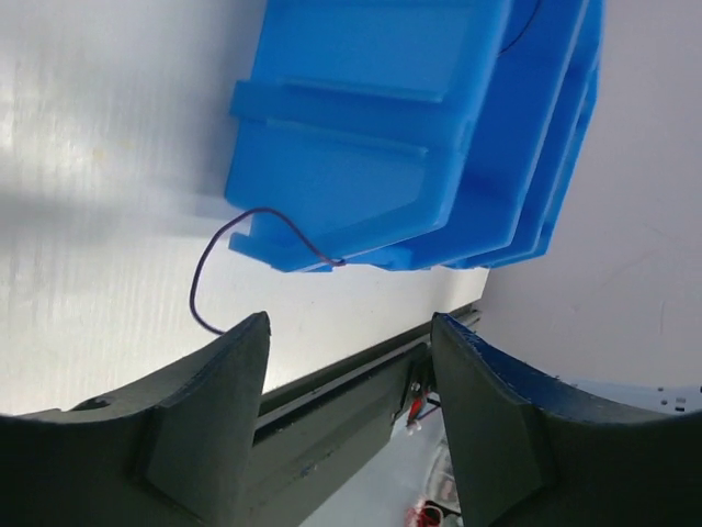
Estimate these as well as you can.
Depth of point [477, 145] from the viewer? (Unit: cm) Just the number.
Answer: 27.7
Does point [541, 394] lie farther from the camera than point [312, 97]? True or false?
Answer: false
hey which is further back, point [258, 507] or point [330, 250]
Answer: point [258, 507]
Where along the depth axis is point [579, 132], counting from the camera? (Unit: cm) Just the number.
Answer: 52.1
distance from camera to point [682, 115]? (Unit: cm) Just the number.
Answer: 74.2
